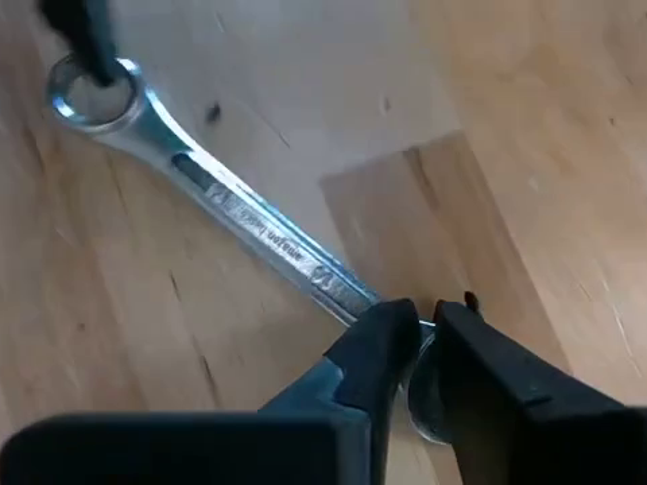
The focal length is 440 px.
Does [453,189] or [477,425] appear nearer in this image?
[477,425]

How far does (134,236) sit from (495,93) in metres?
0.092

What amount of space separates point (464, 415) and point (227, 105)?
0.280 feet

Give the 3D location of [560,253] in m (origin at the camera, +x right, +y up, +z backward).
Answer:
(0.058, -0.003, -0.101)

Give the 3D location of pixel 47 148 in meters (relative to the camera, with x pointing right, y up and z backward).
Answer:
(-0.060, 0.021, -0.103)

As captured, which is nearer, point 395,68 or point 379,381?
point 379,381

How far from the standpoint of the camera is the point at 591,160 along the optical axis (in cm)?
10.4

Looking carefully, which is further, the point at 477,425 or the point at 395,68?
the point at 395,68

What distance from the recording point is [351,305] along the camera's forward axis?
0.316 ft

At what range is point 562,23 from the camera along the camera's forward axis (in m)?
0.109

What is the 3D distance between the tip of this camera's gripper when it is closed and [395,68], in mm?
63

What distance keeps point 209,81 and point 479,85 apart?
66 millimetres

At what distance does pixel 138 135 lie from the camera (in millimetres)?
102

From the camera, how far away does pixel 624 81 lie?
0.107m

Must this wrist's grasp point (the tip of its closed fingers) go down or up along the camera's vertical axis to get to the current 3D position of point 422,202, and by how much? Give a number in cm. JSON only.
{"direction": "up", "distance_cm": 2.8}

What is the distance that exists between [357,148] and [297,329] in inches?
1.73

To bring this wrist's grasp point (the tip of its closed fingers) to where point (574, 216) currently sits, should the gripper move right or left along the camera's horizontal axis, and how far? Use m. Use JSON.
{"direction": "right", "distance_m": 0.040}

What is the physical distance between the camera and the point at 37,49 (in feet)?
0.360

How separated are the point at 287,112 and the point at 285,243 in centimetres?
3.2

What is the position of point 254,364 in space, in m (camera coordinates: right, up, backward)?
(-0.015, -0.026, -0.096)

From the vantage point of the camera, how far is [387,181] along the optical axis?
10.2 cm

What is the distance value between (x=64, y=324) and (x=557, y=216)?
0.115 metres

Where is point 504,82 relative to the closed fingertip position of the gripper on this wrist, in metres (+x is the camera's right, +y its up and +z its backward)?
(0.023, 0.060, 0.000)

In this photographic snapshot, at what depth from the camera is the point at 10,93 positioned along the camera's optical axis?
4.26 inches

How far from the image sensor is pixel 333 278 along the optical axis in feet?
0.318
